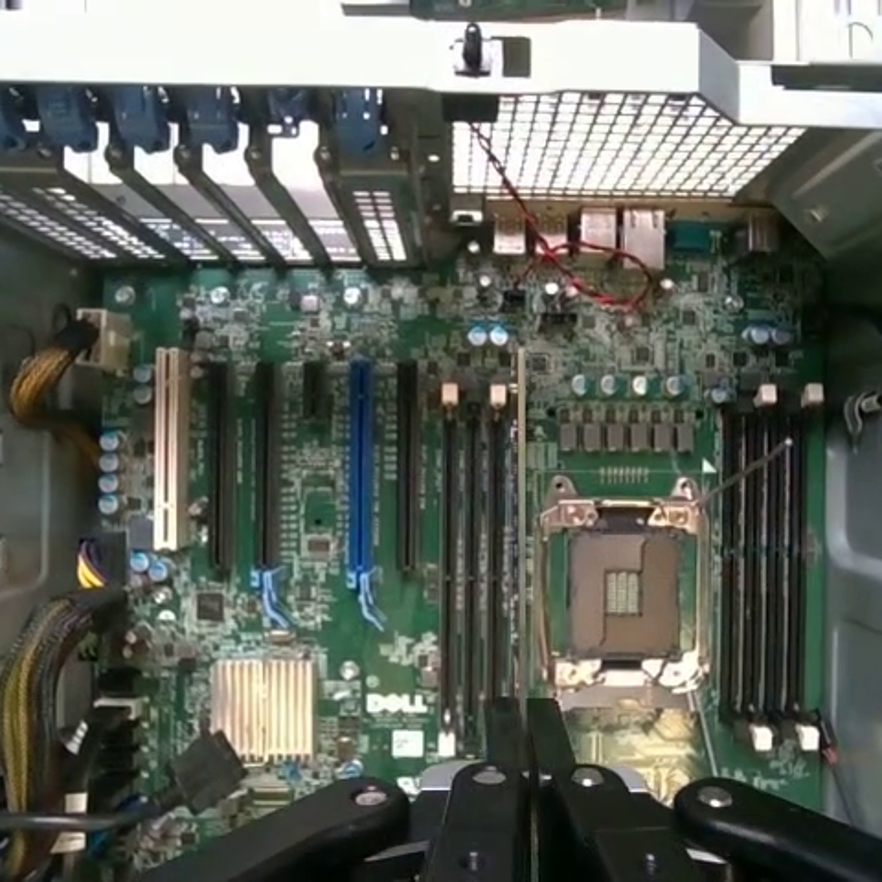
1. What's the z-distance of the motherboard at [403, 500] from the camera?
31.7 cm
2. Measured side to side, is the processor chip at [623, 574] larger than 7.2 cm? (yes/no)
No
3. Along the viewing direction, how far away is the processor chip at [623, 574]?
32.1 cm
